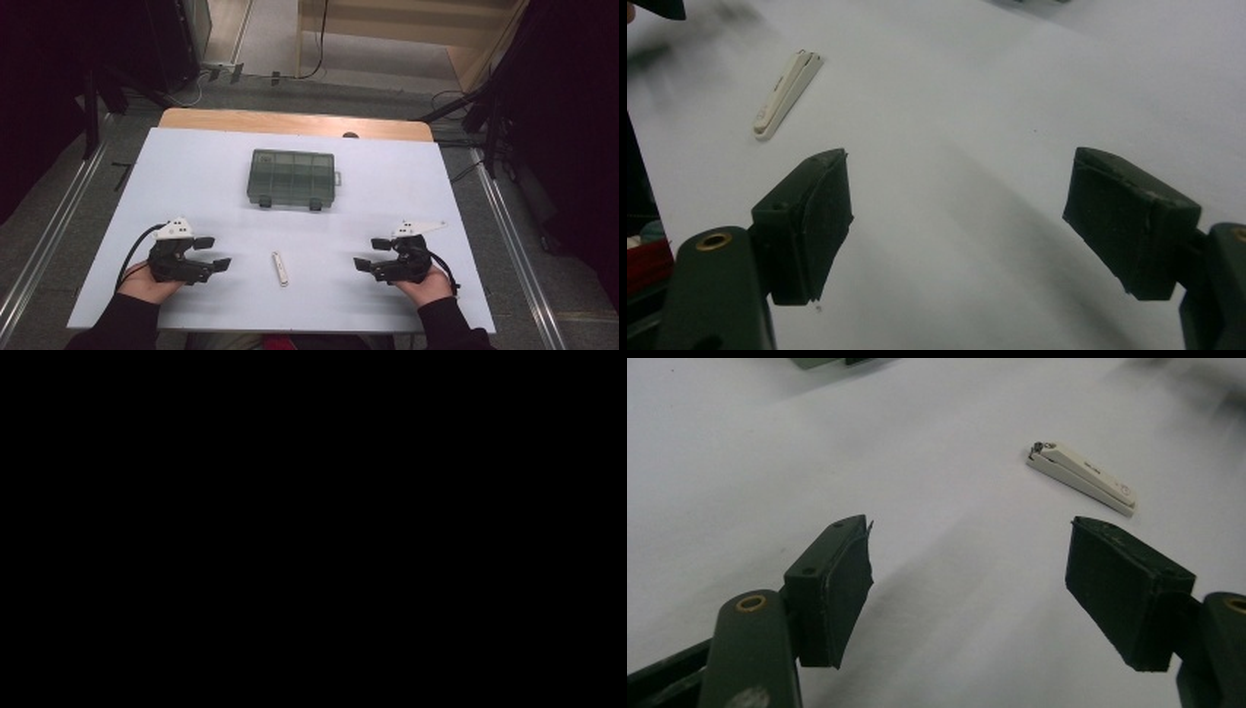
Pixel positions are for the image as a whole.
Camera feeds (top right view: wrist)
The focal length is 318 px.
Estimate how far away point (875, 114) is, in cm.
18.9
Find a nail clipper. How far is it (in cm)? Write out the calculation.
Pixel: (785, 95)
Opposite edges: (755, 137), (812, 53)
Apparent size = √((812 − 755)² + (137 − 53)²) = 102 px
True size ≈ 7.1 cm
Depth = focal length × true size / apparent size = 318 × 7.1 / 102 = 22.1 cm
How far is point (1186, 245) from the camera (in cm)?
7.0
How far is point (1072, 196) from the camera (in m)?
0.098
